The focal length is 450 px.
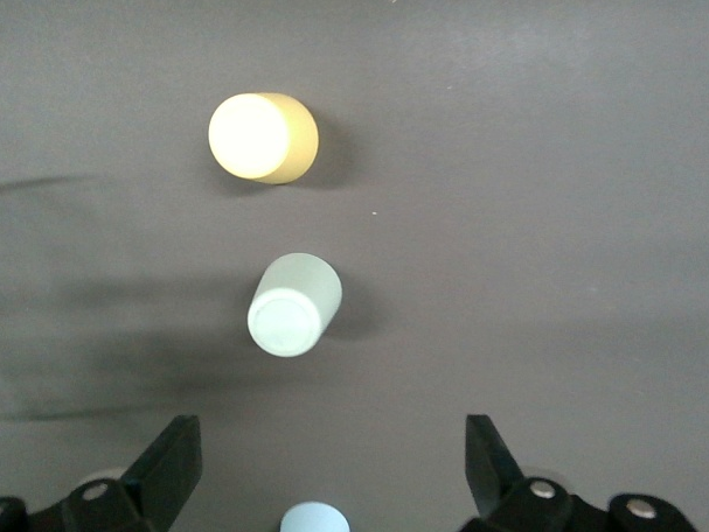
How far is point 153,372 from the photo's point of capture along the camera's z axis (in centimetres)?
44.8

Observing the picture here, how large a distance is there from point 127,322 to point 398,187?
290 millimetres

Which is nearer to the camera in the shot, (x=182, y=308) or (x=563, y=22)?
(x=563, y=22)

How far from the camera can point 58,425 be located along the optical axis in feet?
1.524

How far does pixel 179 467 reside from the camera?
0.134 metres

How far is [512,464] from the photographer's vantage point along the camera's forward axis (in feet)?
0.383

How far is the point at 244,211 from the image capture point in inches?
16.05

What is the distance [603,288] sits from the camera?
1.377 feet

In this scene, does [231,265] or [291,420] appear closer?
[231,265]

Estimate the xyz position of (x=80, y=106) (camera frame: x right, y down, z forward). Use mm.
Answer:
(-236, -137, 387)

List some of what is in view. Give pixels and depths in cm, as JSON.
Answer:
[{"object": "blue cup", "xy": [315, 530], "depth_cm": 45.7}]

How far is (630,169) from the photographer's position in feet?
1.288

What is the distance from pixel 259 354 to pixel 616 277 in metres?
0.345

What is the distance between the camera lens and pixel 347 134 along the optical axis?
1.278 ft

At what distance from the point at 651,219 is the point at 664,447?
0.795ft

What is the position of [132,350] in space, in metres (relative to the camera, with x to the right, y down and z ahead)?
(-0.219, 0.084, 0.443)

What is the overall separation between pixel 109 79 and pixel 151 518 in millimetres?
380

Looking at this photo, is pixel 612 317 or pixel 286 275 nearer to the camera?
pixel 286 275
